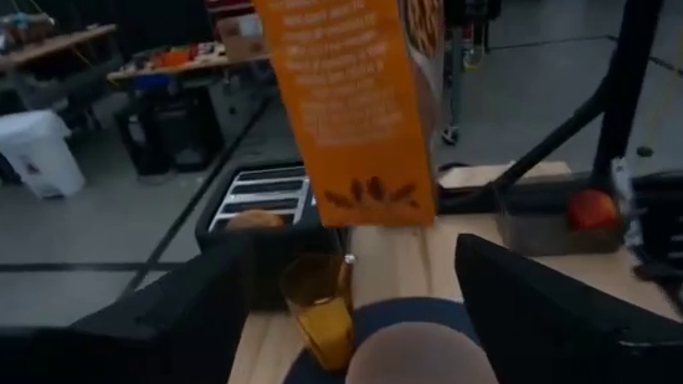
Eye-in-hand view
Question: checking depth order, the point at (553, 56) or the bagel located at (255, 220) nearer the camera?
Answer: bagel located at (255, 220)

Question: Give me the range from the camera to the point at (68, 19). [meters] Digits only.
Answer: 4.490

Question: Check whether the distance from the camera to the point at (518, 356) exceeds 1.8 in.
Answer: yes

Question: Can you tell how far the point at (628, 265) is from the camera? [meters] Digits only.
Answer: 0.673

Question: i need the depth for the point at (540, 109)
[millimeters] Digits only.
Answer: 3213

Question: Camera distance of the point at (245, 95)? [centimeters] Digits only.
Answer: 454.2

